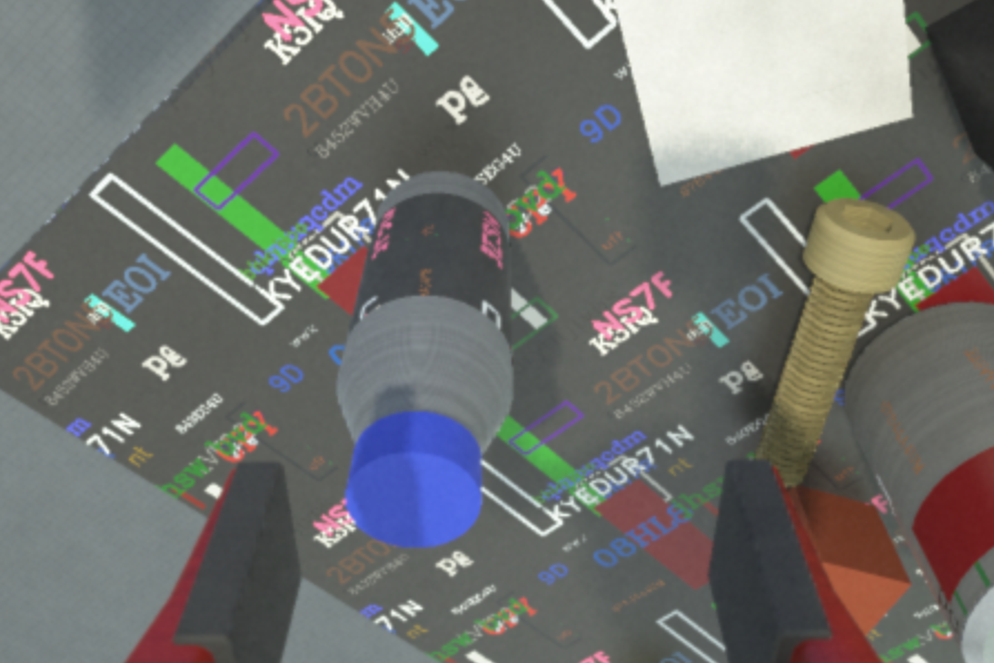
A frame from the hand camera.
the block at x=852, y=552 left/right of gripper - right
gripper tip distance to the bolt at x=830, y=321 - 18.4 centimetres
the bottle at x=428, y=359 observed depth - 21.3 centimetres
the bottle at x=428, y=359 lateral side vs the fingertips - left
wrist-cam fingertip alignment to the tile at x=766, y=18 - right by 7.6 centimetres, up by 3.7 centimetres
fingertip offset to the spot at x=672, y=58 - right by 5.0 centimetres, up by 2.6 centimetres, forward by 15.6 centimetres
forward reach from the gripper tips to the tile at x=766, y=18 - 15.6 centimetres
